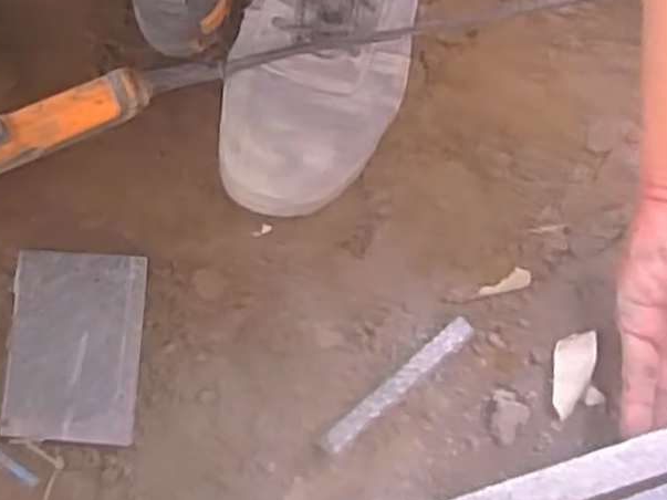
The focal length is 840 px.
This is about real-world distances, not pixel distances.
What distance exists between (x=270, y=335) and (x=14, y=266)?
0.177 meters

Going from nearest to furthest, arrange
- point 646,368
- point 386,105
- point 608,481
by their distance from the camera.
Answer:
point 608,481
point 646,368
point 386,105

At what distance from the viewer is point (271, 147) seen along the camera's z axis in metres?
0.526

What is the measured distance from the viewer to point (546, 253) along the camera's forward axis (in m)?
0.582

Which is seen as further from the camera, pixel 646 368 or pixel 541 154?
pixel 541 154

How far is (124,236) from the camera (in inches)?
21.64

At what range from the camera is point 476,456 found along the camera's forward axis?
20.97 inches

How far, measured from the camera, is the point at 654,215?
0.512 meters

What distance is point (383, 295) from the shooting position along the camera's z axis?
1.856ft

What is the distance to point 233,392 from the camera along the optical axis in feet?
1.744

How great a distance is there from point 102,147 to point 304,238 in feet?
0.503

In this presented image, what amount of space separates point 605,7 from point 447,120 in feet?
0.495

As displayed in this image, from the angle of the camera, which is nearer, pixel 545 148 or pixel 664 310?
pixel 664 310

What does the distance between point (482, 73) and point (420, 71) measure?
45 millimetres

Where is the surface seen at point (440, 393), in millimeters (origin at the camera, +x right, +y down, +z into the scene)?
(64, 89, 535)

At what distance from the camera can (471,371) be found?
54.5cm

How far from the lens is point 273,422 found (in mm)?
520

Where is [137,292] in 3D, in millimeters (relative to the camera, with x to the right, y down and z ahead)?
(-127, 28, 535)

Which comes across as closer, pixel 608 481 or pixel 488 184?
pixel 608 481

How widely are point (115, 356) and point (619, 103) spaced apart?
39.2 cm

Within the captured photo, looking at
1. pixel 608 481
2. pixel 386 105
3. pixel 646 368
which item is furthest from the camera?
pixel 386 105

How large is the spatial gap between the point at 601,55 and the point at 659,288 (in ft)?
0.683

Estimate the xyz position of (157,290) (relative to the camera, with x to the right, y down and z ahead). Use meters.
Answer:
(-0.116, 0.027, 0.543)
